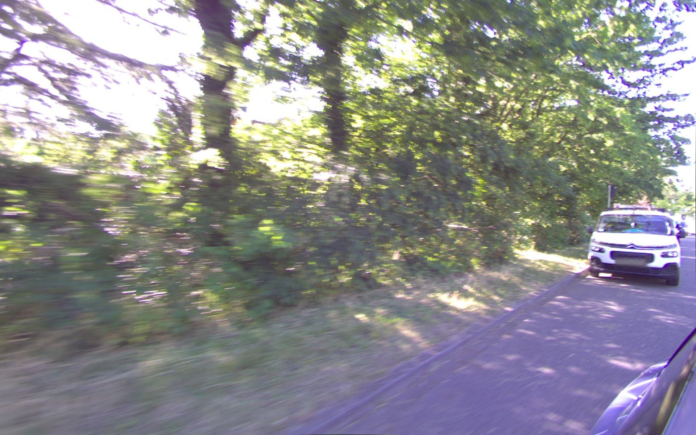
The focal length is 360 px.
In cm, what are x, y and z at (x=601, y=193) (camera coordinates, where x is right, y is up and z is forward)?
(1313, 97, 1829)

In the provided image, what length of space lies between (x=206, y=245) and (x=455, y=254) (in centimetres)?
537

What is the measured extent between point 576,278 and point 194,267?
8623 mm

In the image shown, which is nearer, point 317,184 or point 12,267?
point 12,267

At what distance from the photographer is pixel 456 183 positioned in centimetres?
748

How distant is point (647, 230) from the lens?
29.0 ft

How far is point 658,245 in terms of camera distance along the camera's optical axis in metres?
8.23

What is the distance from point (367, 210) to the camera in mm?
5079

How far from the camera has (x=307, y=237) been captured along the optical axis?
4.73m

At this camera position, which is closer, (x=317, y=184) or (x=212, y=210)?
(x=212, y=210)

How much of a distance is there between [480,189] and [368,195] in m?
3.86

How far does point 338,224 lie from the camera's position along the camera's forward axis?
4600 mm

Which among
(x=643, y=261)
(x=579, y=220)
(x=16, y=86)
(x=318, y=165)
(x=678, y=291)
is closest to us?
(x=16, y=86)

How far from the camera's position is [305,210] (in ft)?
17.0

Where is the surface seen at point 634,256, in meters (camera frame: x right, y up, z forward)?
(6.77, -0.96, 8.38)

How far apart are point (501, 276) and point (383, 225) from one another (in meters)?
3.86

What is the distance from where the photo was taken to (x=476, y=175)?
26.1 feet

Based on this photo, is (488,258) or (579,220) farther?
(579,220)

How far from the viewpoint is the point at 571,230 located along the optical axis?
14923mm

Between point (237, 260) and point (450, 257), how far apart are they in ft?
16.2

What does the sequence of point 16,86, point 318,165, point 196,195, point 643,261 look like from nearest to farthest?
point 16,86, point 196,195, point 318,165, point 643,261

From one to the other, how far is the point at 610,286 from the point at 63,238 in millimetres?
9468

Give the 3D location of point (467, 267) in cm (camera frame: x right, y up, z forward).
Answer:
(267, -112, 778)
